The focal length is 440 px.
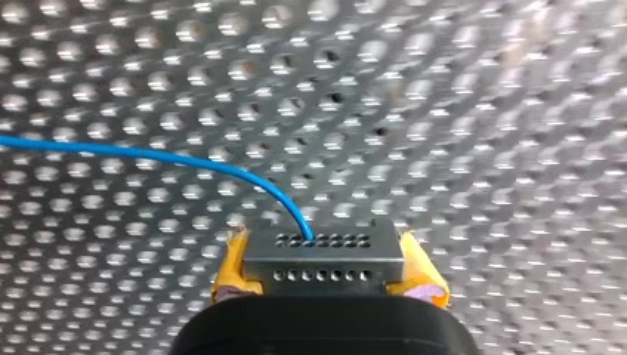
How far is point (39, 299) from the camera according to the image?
293 mm

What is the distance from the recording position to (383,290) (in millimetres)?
125

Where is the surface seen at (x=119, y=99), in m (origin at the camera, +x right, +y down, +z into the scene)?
(-0.097, -0.044, 0.220)

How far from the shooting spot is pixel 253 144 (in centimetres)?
22.5

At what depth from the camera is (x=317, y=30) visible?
0.641 feet

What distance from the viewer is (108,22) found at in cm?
20.3

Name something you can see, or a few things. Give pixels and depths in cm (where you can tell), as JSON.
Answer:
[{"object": "blue cable", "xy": [150, 156]}, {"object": "connector", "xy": [323, 275], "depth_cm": 12.5}]

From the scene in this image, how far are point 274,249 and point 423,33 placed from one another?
12.1cm

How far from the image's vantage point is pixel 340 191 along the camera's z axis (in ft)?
0.763

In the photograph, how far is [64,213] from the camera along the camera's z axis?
25.7 cm

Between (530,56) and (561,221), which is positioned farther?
(561,221)

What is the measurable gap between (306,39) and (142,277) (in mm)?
176

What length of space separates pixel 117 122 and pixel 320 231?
14.4 cm

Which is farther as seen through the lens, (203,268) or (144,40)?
(203,268)

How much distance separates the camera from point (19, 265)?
0.280m

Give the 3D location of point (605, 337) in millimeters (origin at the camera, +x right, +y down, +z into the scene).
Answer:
(171, 87, 262)

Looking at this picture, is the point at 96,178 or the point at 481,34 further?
the point at 96,178

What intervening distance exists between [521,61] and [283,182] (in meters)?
0.124
